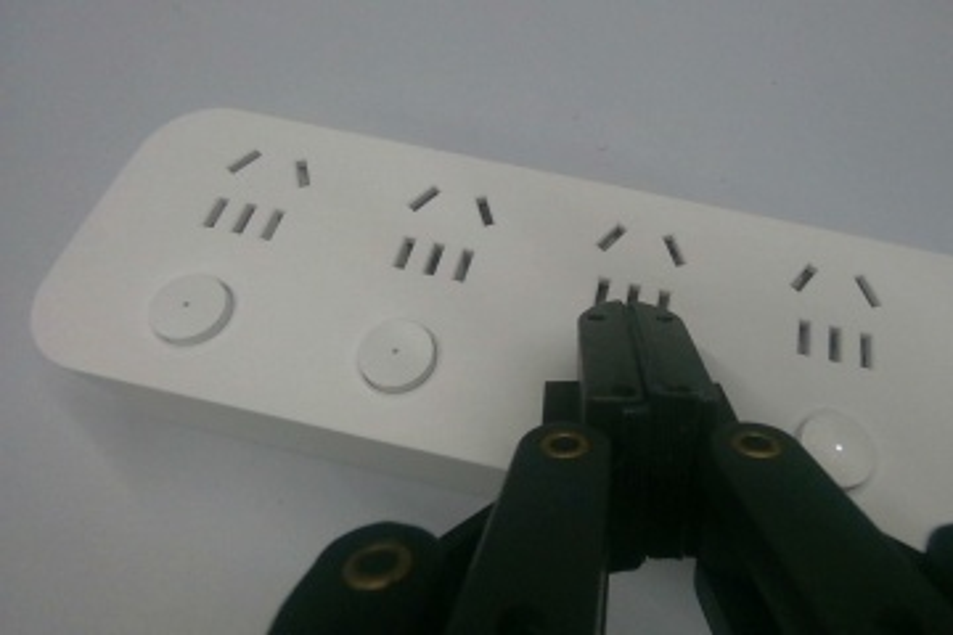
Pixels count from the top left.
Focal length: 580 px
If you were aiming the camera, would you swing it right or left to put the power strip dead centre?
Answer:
left
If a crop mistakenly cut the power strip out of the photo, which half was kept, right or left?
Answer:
right
